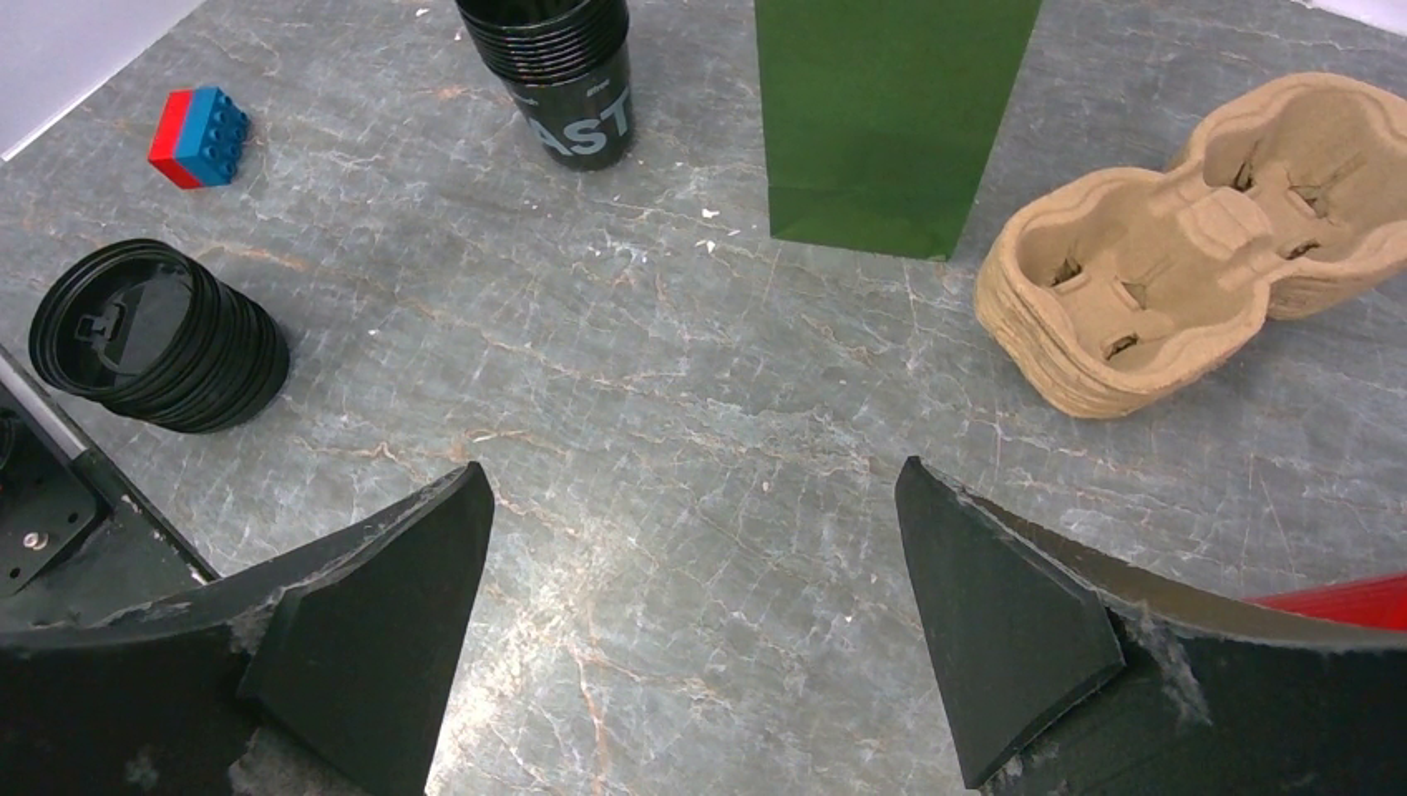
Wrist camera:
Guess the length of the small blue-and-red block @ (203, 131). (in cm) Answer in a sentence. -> The estimate for the length of the small blue-and-red block @ (203, 131) is 7.6 centimeters.
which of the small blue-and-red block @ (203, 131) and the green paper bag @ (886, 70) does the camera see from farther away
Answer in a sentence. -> Of the small blue-and-red block @ (203, 131) and the green paper bag @ (886, 70), the one sitting further away is the small blue-and-red block.
